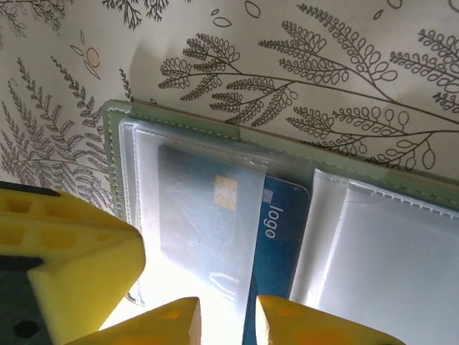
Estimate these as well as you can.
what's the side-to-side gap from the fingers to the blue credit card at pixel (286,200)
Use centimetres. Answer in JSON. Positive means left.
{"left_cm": -1.7}

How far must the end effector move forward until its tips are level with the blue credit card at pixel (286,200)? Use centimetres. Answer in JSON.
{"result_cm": 1.6}

